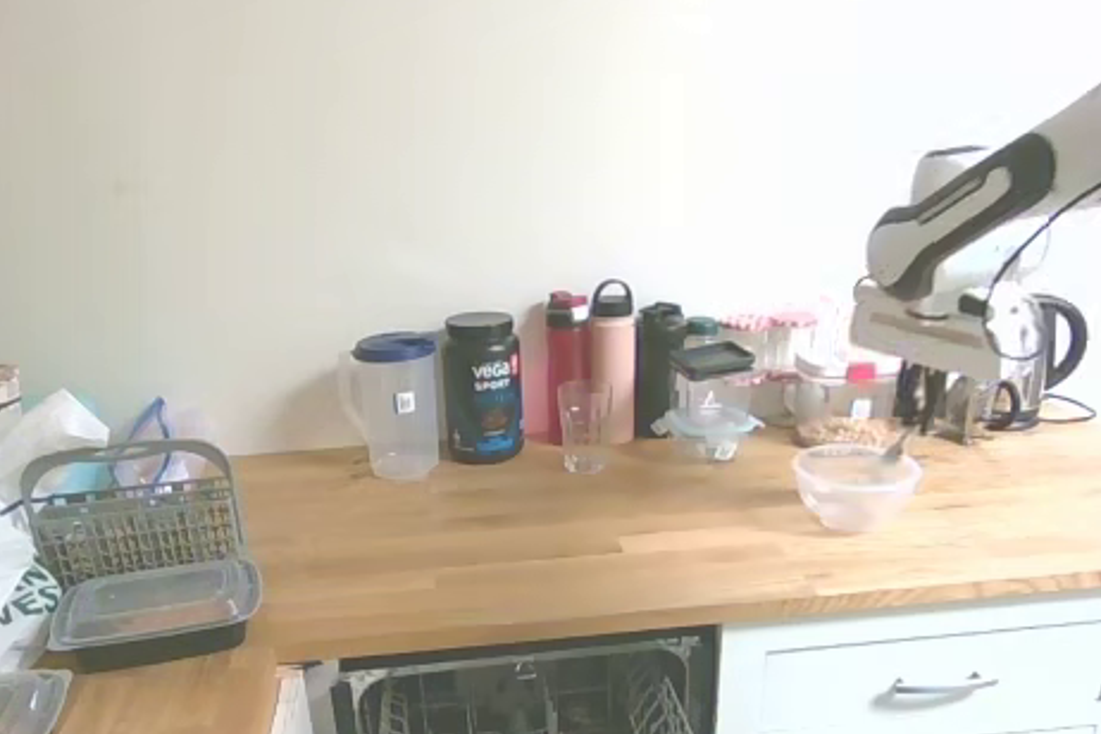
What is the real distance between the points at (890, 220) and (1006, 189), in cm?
15.3
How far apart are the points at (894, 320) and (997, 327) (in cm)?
12.5
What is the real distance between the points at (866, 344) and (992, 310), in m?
0.171
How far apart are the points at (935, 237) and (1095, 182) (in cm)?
15.2
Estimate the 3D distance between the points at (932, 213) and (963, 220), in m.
0.039
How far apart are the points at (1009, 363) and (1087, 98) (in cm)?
37.1
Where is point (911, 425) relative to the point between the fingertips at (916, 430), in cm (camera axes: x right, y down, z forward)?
-1.0, -0.6, -0.8
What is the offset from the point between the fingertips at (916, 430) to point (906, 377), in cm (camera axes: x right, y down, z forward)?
-2.7, -6.4, -3.2
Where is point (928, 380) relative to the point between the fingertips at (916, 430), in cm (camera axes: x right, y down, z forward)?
-1.0, -5.8, -5.3
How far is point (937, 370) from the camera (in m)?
1.148
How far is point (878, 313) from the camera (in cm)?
117.3
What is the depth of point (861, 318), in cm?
119.0
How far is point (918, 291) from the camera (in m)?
0.975
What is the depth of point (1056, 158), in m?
0.789
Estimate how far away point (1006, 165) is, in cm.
82.2
